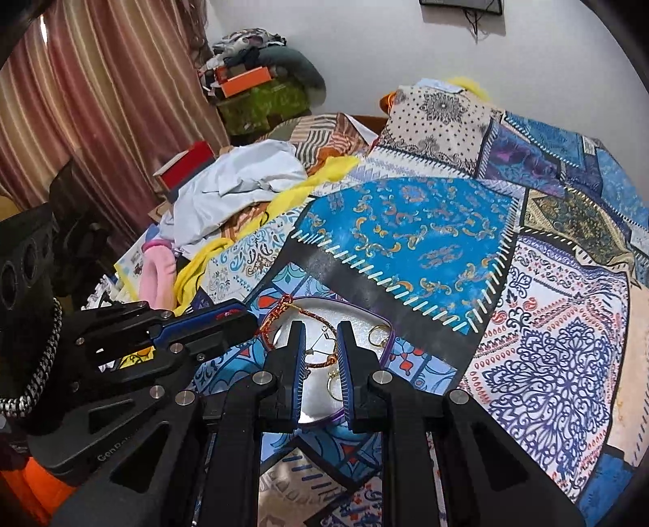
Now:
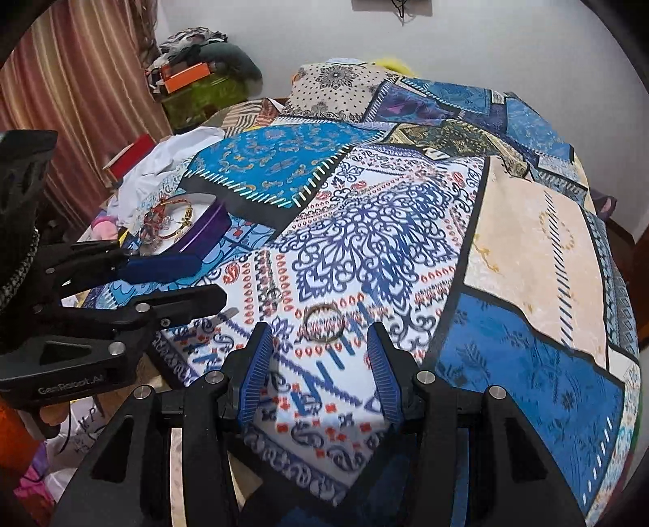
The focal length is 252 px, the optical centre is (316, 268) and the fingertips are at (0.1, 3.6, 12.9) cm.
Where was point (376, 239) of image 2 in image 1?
[574, 419]
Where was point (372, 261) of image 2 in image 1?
[568, 442]
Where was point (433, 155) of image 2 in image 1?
[581, 258]
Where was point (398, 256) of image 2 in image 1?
[582, 432]
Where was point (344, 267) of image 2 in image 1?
[549, 451]
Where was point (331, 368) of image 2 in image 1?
out of view
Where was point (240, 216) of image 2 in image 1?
[403, 336]
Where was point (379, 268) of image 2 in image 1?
[571, 448]
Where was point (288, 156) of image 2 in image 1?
[446, 241]
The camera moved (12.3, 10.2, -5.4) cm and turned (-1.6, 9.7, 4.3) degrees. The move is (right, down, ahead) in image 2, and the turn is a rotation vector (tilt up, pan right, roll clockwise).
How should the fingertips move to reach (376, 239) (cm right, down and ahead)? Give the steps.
In image 1: (574, 419)
Lens distortion: too large to triangulate
Depth by eye ≈ 15.4 cm
Right of the camera = (x − centre x) × depth ÷ focal length = (376 − 316) × 15.4 ÷ 252 = 3.7 cm
Down from the camera = (y − centre y) × depth ÷ focal length = (239 − 268) × 15.4 ÷ 252 = -1.8 cm
Offset = (right, down, depth) − fingertips = (3.7, -1.8, 15.4) − (0.1, 3.6, 12.9) = (3.6, -5.4, 2.5) cm
If I closed now, would that point be between the fingertips? no
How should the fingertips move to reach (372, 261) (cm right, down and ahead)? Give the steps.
In image 1: (568, 442)
Lens distortion: too large to triangulate
Depth by eye ≈ 14.6 cm
Right of the camera = (x − centre x) × depth ÷ focal length = (372 − 316) × 14.6 ÷ 252 = 3.2 cm
Down from the camera = (y − centre y) × depth ÷ focal length = (261 − 268) × 14.6 ÷ 252 = -0.4 cm
Offset = (right, down, depth) − fingertips = (3.2, -0.4, 14.6) − (0.1, 3.6, 12.9) = (3.1, -4.0, 1.7) cm
If I closed now, would that point be between the fingertips? no
